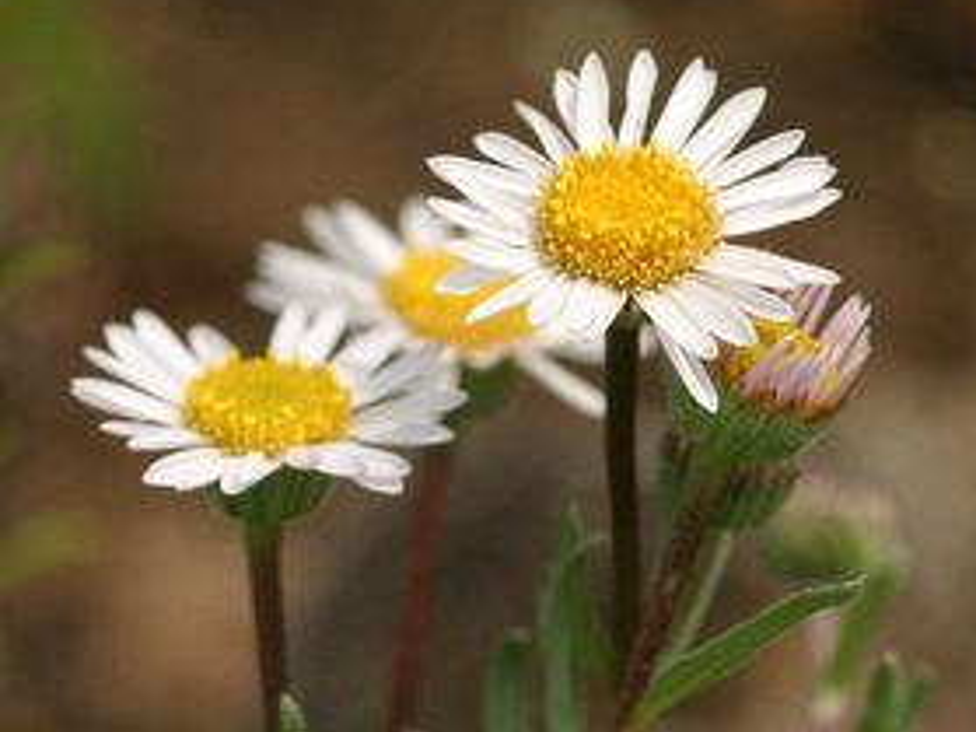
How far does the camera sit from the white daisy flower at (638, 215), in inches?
around 9.2 inches
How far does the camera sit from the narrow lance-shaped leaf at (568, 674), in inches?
around 10.3 inches
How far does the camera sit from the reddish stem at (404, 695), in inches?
around 10.7 inches
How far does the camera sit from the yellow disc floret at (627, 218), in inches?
around 9.2 inches
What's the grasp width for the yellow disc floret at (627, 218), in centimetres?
around 1.1 centimetres
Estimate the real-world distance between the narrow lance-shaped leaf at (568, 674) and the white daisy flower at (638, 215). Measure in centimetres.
around 4.0 centimetres
